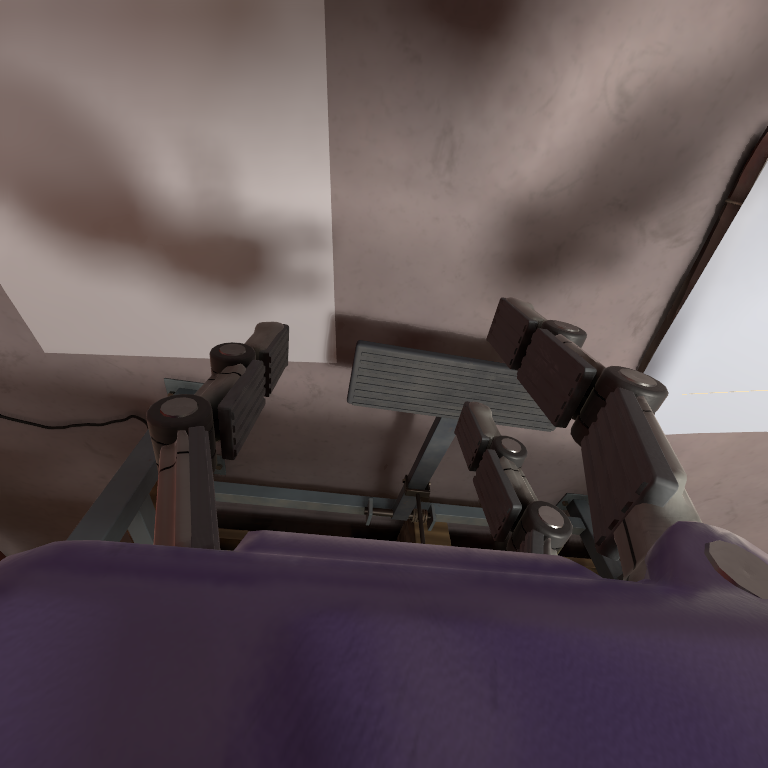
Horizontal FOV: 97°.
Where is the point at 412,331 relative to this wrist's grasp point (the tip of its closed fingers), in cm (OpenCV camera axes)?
(4.9, -8.6, 43.8)

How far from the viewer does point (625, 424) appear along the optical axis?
0.071 metres

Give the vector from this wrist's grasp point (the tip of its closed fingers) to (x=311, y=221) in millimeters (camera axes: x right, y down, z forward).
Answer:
(-102, -223, 329)

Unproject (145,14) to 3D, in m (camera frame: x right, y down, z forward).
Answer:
(-0.247, -0.383, 0.352)

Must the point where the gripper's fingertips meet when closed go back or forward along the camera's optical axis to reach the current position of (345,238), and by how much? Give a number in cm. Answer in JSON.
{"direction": "forward", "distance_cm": 34.3}

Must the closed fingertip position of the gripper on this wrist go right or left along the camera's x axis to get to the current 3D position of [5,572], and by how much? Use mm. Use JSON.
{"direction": "left", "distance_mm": 29}

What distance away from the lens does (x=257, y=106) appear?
0.399 meters

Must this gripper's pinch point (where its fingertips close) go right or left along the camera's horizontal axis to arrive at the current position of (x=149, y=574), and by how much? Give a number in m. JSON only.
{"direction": "left", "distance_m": 0.019}

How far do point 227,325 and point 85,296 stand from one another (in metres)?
0.214

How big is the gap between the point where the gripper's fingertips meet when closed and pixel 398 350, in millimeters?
284

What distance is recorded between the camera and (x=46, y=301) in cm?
54.0

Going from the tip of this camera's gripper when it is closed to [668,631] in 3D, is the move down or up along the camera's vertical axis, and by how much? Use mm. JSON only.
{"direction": "down", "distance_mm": 26}

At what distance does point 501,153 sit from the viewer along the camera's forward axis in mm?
431

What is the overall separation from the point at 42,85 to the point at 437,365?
1.819 ft

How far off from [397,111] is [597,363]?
44.4 centimetres

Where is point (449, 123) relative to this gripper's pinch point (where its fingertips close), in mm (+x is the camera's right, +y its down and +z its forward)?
(79, -311, 265)

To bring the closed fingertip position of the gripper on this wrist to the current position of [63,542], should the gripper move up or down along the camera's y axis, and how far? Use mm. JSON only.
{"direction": "down", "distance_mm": 18}

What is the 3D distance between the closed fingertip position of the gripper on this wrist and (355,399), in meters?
0.329

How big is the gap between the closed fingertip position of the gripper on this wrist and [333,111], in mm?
413

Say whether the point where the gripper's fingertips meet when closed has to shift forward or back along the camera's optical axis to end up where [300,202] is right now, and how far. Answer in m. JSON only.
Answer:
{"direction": "forward", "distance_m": 0.314}
